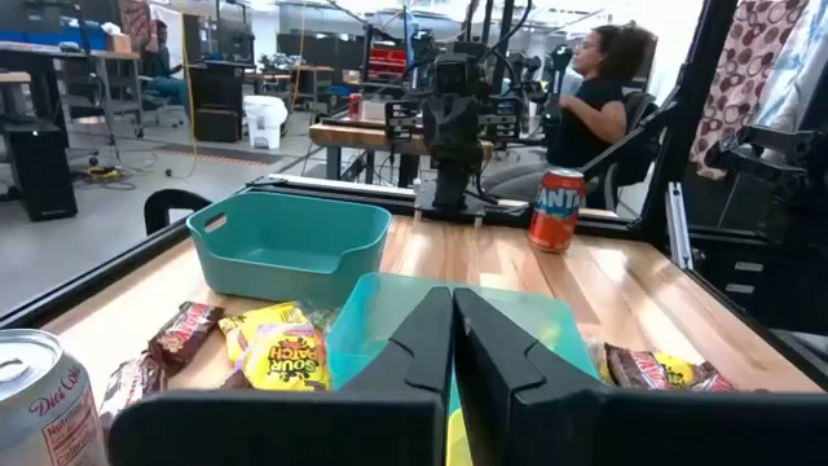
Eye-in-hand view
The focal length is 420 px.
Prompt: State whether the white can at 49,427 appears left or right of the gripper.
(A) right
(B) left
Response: (B)

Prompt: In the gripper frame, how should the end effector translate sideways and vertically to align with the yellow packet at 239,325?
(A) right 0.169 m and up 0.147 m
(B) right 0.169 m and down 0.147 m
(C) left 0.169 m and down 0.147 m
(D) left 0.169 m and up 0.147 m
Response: (C)

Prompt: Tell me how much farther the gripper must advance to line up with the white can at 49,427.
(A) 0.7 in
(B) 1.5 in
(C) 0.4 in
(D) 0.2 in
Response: (B)

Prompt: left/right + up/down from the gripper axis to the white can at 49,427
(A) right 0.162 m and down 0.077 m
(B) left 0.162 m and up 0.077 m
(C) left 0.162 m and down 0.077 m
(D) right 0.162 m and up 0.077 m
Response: (C)

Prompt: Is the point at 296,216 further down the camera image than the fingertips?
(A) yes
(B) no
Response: (B)

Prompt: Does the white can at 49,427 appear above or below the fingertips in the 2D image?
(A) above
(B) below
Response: (B)

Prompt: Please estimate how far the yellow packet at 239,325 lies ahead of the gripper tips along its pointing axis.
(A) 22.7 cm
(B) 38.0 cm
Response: (A)

